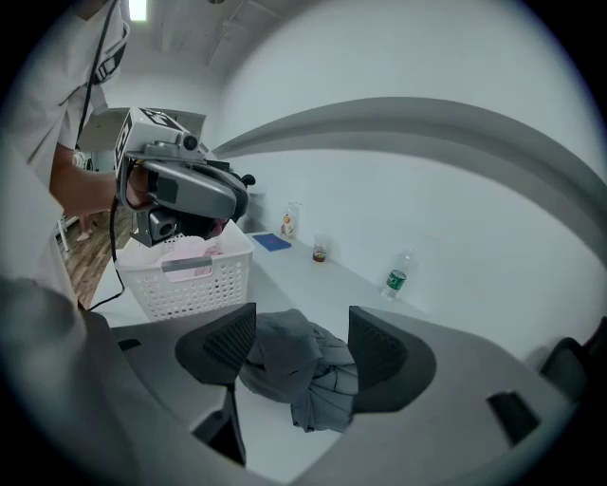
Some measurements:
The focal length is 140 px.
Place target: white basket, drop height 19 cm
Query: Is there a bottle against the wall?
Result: Yes, there is.
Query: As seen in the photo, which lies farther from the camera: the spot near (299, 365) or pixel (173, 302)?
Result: pixel (173, 302)
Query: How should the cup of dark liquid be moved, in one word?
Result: Upright
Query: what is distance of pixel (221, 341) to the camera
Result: 0.056 metres from the camera.
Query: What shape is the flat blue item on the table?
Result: It looks rectangular.
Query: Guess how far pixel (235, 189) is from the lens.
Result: 0.106 metres, roughly.
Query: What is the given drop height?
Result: 19 cm
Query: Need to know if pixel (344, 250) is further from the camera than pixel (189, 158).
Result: Yes
